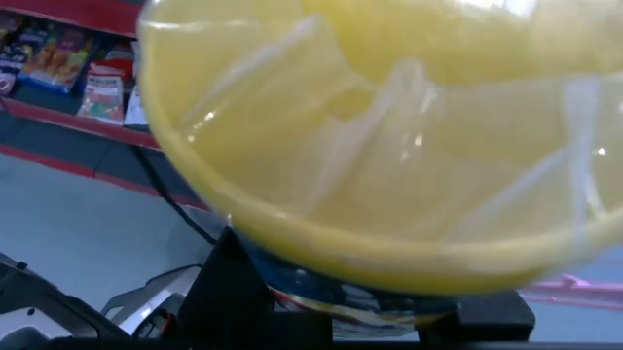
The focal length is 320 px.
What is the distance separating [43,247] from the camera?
123.2cm

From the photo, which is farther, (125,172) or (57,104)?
(125,172)

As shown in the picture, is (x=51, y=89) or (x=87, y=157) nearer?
(x=51, y=89)

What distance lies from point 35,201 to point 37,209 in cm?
3.4

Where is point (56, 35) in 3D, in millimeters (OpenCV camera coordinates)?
(-676, -380, 862)

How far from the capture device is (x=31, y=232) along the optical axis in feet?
4.096

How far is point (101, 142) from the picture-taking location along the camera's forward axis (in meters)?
1.214

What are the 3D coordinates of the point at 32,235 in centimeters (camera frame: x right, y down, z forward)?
(-106.8, 22.9, 124.5)

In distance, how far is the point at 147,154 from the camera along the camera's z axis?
1186 mm

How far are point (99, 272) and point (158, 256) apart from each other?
0.225 meters

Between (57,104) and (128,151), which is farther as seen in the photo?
(128,151)

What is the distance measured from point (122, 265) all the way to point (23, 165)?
61.7 cm

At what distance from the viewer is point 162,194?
3.818ft

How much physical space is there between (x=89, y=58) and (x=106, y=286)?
80.6 cm

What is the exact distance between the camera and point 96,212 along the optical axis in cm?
125.7

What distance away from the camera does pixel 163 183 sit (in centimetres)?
116.3

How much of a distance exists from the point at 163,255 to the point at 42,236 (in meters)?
0.493

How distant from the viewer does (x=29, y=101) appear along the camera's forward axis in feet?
2.708

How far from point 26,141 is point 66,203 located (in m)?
0.275

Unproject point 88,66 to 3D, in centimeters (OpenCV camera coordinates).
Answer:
(-57.4, -28.7, 83.4)

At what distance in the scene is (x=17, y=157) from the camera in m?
1.280
